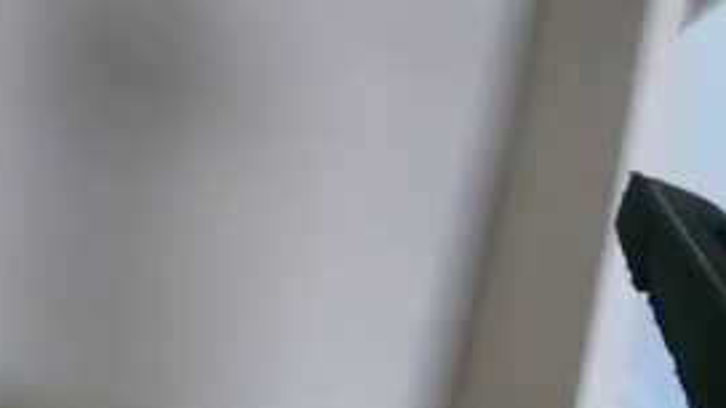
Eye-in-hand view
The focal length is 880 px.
Work out how far point (x=62, y=150) is from the camera's viewpoint.
a. 6 cm b. 23 cm c. 11 cm d. 46 cm
d. 46 cm
How far off is point (x=68, y=318) from whoever took this picture?
a. 22 cm b. 6 cm c. 45 cm d. 11 cm
c. 45 cm
Distance of point (x=228, y=201) from the lens?
a. 48 cm b. 181 cm c. 93 cm
a. 48 cm
Which would the camera see as farther away: point (x=132, y=358) or point (x=417, y=142)?
a. point (x=132, y=358) b. point (x=417, y=142)
b. point (x=417, y=142)
How far does point (x=719, y=9) lie from the point of view of this shot?
a. 78 cm b. 22 cm c. 51 cm d. 34 cm
c. 51 cm
How far is point (x=326, y=78) from where the picture was taken?
a. 52 cm b. 15 cm c. 96 cm d. 28 cm
a. 52 cm
Report the point-to-point distance between point (x=62, y=150) and point (x=417, y=142).
a. 41 cm b. 10 cm c. 20 cm
c. 20 cm
